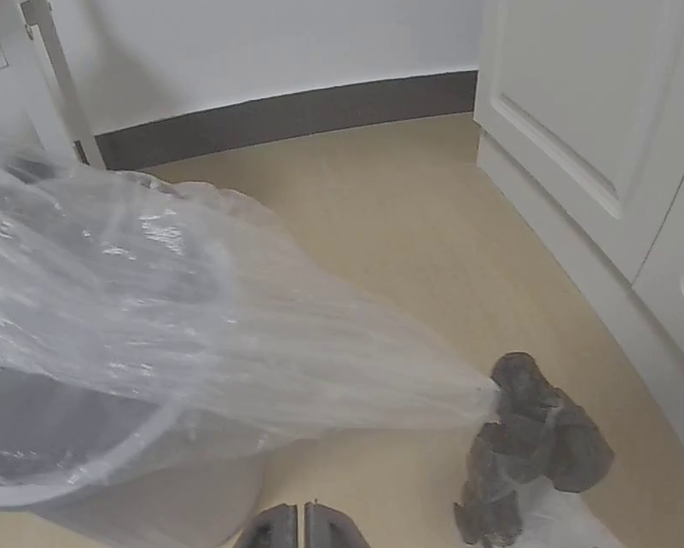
Query: In this picture, how far from the camera is the point at (630, 151) in metres? Round it.
Result: 0.39
Query: Determine the distance from the point at (630, 151) to the point at (378, 220). Report lengths in metres. Round it.
Result: 0.36
Query: The point at (378, 220) closer than 1 m to the lens? Reply YES or NO.
Result: YES
Query: How much farther than the point at (524, 193) is the point at (257, 77) from the camera in metres? Round it.
Result: 0.14
